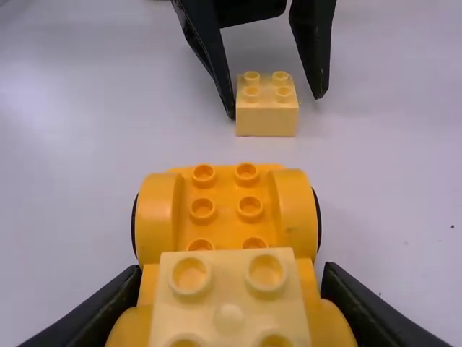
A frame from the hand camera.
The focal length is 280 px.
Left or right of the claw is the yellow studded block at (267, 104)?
right
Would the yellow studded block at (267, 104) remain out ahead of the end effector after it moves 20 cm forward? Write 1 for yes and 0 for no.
0
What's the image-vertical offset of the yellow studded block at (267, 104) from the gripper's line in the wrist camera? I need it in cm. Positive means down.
-4.3
